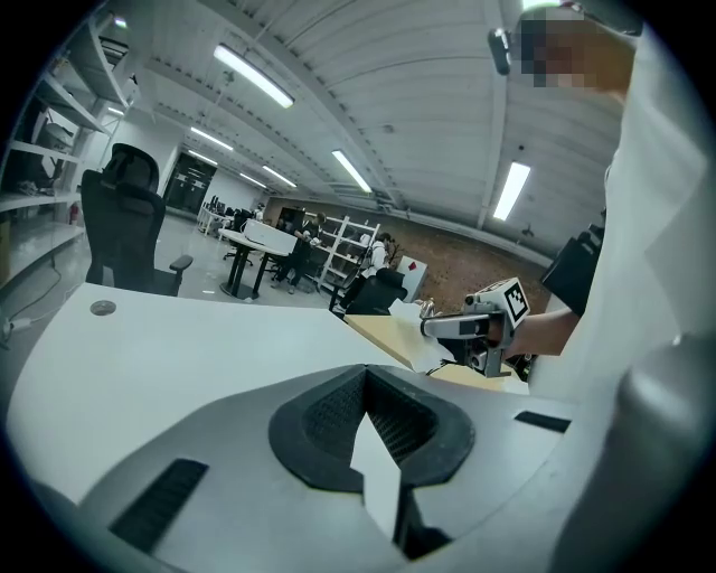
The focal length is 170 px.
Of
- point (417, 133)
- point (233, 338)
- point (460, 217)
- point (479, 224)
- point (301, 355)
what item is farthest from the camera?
point (460, 217)

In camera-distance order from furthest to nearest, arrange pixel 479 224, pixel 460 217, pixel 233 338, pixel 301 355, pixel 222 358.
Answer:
pixel 460 217, pixel 479 224, pixel 301 355, pixel 233 338, pixel 222 358

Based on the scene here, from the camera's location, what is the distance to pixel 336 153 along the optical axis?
2312mm

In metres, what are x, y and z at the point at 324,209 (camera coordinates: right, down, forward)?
(-1.179, -2.451, 5.216)

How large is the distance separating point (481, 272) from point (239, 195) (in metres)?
7.017

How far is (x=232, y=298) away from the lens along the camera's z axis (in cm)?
183.8

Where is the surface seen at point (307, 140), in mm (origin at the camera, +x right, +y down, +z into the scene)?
(-1077, -2884, 2692)

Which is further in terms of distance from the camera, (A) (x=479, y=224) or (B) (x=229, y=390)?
(A) (x=479, y=224)

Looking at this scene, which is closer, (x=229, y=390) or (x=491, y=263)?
(x=229, y=390)

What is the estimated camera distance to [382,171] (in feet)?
9.394

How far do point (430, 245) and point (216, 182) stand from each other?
6641 mm

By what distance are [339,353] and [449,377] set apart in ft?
1.391

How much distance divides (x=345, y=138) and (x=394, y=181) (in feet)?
4.383

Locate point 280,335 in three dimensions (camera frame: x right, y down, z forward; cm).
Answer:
(-20.5, 12.9, 39.5)

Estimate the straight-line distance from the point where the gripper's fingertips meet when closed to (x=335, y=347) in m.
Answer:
0.379

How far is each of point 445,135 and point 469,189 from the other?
110.6cm

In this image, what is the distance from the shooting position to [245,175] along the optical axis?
13.651 feet

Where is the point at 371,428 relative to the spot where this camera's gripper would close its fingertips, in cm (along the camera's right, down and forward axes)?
(1.1, 19.1, 12.7)

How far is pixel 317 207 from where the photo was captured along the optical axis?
5382mm

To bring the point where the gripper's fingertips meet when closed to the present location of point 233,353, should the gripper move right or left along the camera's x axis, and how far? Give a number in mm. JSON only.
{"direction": "left", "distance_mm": 248}

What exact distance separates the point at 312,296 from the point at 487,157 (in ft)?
12.083

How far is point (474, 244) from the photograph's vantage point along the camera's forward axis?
3.236 meters

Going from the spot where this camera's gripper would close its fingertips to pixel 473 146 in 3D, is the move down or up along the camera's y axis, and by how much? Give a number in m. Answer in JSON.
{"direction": "up", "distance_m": 1.774}

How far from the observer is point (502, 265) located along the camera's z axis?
2.899m

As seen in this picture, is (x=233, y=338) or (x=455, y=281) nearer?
(x=233, y=338)

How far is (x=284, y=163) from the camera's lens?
3830 millimetres

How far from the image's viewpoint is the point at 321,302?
3240 mm
